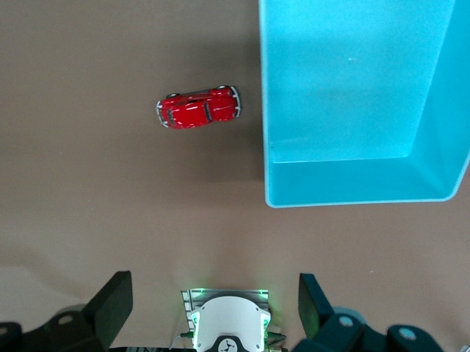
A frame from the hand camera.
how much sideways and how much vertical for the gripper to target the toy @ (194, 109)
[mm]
43 mm to the left; 124 mm up
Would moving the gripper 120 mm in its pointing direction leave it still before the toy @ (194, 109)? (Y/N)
Y
